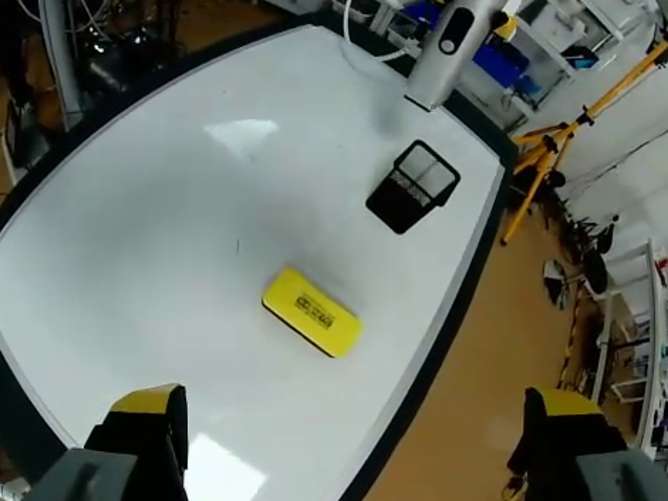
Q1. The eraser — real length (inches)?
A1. 4.5 in

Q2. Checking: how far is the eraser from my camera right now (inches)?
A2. 12.4 in

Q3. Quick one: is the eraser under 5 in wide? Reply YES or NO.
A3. YES

